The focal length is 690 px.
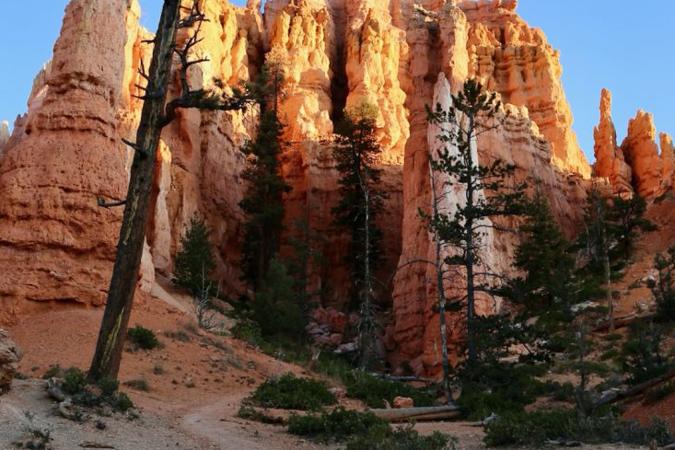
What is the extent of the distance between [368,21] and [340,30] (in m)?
5.88

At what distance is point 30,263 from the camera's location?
1958cm

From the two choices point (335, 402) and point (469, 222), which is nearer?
point (335, 402)

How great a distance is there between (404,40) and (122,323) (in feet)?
167

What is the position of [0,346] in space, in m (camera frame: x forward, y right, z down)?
(9.11, -4.31, 1.55)

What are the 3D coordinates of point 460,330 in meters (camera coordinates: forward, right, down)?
(24.53, 4.44, 3.80)

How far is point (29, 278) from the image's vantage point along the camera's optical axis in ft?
63.4

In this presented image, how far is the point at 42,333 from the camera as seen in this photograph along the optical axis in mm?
17570

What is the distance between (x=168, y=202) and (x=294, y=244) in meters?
7.49

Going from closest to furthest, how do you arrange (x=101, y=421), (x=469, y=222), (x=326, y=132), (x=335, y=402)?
(x=101, y=421)
(x=335, y=402)
(x=469, y=222)
(x=326, y=132)

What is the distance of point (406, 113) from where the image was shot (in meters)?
53.1

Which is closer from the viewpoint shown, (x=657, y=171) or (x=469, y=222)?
(x=469, y=222)

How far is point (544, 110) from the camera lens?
5625 centimetres

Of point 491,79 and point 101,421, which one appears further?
point 491,79

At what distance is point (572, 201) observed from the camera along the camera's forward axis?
47416mm

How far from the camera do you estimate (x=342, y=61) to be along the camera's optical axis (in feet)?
193

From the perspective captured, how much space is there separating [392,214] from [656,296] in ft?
60.3

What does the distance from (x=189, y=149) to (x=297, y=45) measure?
18137 millimetres

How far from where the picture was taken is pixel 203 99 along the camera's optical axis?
12.3 meters

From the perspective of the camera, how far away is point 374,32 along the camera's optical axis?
55.0m

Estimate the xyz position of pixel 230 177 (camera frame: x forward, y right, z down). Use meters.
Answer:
(43.23, -6.64, -3.00)

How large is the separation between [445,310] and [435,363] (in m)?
8.85

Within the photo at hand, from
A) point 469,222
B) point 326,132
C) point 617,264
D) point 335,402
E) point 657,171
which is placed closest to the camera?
point 335,402
